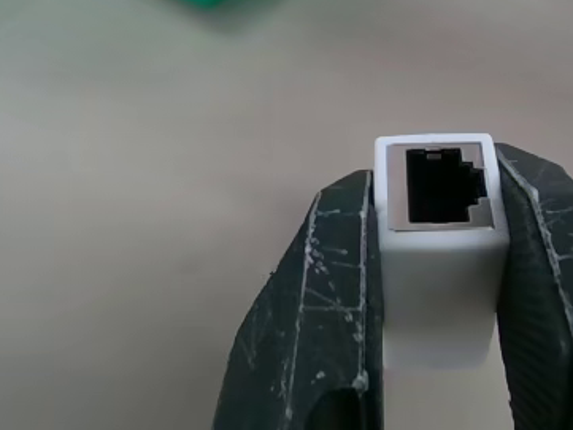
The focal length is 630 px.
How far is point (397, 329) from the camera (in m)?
0.09
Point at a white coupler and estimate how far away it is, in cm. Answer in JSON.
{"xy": [435, 273], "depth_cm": 8.2}
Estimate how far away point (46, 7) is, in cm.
17.4
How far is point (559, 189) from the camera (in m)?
0.08
